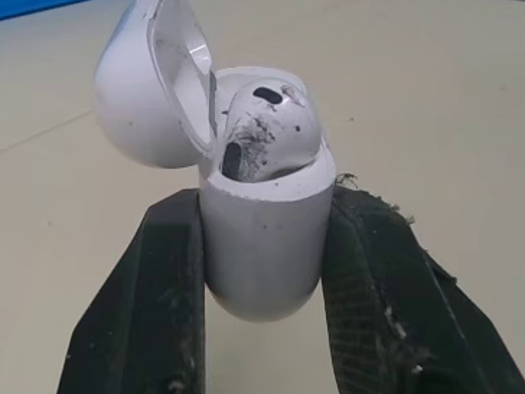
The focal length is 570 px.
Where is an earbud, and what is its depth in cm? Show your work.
Position in the image: (270, 139)
Edge pixels: (271, 78), (271, 178)
Size in the image = 178 - 78 = 100 px
Actual size ~ 1.4 cm
Depth = focal length * actual size / size in the image = 570 * 1.4 / 100 = 8.0 cm
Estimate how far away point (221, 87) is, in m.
0.083
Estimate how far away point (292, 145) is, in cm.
7.7
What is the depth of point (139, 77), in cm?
7.1
